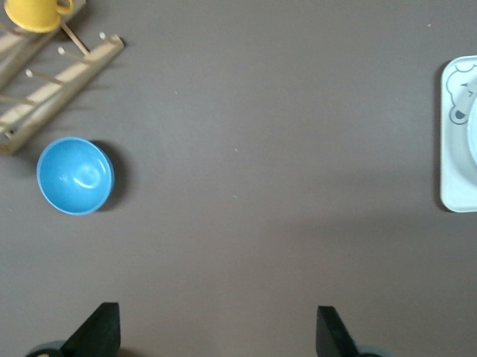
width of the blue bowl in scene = 0.136m
